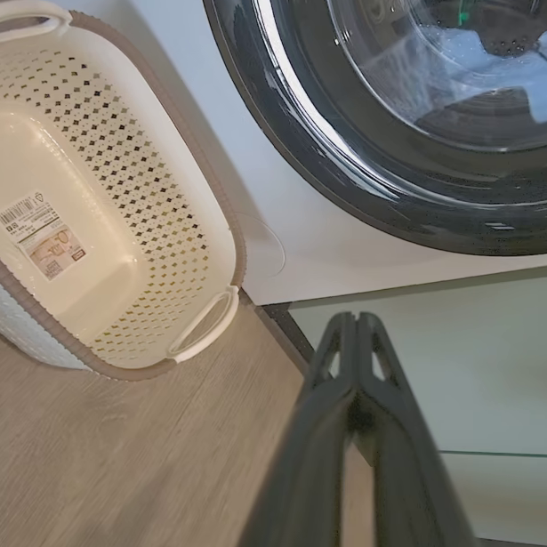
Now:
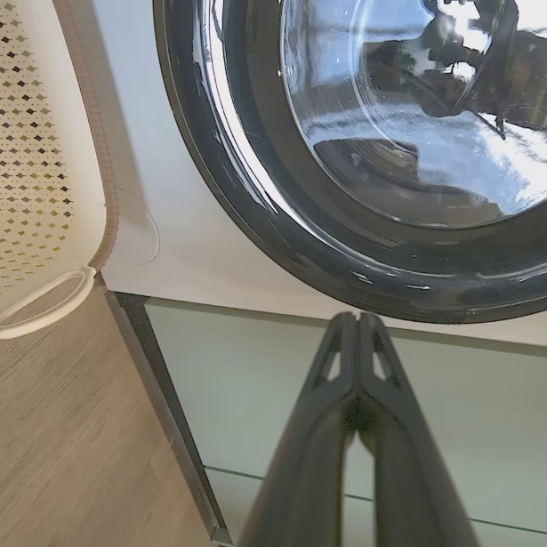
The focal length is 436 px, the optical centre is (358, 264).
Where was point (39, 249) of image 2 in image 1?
[191, 283]
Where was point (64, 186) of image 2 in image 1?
[194, 224]
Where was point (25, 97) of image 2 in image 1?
[143, 159]
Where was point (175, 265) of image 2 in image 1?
[306, 267]
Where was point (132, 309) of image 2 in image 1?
[280, 317]
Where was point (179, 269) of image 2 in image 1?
[310, 270]
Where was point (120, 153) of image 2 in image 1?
[230, 181]
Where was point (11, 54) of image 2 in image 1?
[122, 127]
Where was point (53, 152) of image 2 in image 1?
[178, 198]
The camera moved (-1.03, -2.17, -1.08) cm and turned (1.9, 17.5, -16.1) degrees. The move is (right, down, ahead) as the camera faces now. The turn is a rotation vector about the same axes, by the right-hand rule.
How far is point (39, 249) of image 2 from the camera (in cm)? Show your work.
Match in image 1: (191, 283)
Lens distortion: too large to triangulate
Depth by eye ≈ 41.8 cm
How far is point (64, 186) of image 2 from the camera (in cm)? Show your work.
Match in image 1: (194, 224)
Lens distortion: too large to triangulate
Depth by eye ≈ 42.4 cm
